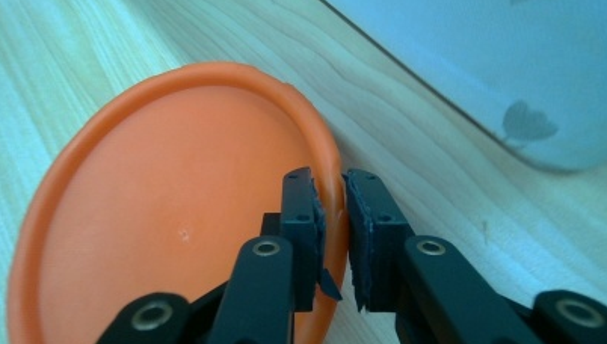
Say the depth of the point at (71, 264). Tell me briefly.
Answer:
The depth is 13.5 centimeters.
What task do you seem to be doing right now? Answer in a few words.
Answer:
Gripping an orange dish's rim
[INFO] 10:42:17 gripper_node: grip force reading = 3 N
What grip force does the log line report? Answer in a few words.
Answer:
3 N
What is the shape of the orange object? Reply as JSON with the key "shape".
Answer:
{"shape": "round"}
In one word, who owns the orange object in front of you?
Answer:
Unknown
